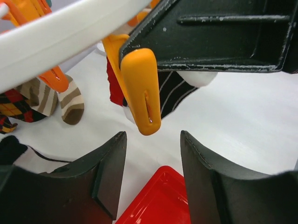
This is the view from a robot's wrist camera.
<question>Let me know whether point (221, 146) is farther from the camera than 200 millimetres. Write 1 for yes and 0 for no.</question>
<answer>1</answer>
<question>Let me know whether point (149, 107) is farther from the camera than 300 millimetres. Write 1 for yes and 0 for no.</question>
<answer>0</answer>
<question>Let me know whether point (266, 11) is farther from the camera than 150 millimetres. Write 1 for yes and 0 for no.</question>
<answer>0</answer>
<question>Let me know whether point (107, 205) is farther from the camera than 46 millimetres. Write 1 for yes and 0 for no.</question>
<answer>1</answer>
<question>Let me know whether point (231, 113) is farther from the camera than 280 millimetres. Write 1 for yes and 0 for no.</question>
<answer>1</answer>
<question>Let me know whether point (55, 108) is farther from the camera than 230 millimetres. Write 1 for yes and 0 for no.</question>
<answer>1</answer>
